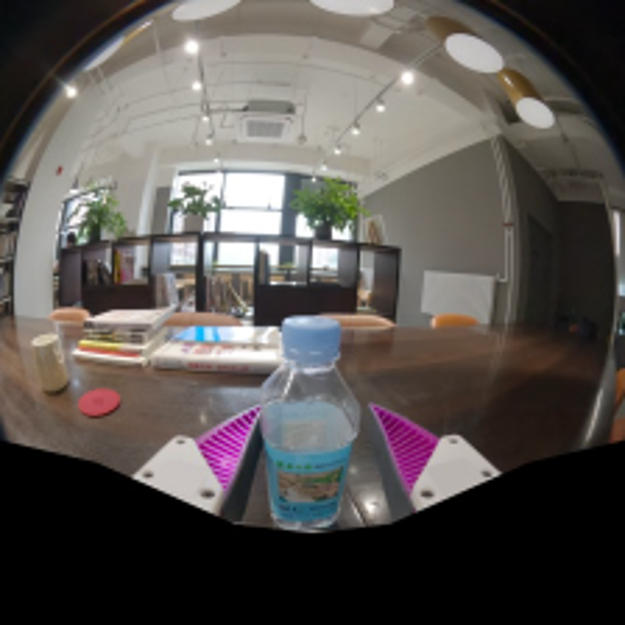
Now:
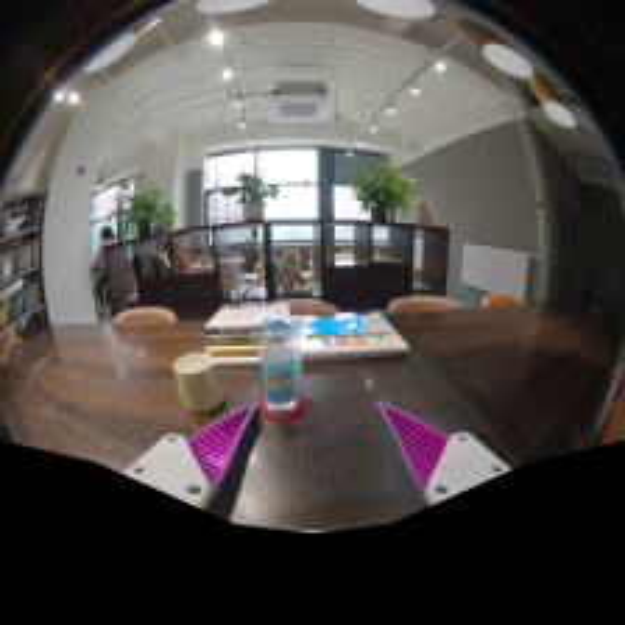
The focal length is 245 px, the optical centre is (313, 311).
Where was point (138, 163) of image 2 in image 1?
[113, 172]
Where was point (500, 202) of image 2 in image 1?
[465, 226]
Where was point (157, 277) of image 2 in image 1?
[99, 285]
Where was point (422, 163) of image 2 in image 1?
[388, 190]
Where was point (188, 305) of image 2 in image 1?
hidden
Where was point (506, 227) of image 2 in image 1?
[470, 251]
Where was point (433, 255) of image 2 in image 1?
[384, 278]
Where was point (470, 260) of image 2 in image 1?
[430, 288]
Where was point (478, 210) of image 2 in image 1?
[441, 236]
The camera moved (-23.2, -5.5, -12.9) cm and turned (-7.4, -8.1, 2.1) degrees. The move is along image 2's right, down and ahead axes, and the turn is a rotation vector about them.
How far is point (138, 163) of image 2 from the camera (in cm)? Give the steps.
Match in image 1: (113, 172)
Lens distortion: too large to triangulate
Depth by eye ≈ 403.0 cm
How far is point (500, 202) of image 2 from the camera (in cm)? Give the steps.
Match in image 1: (465, 226)
Lens distortion: too large to triangulate
Depth by eye ≈ 247.3 cm
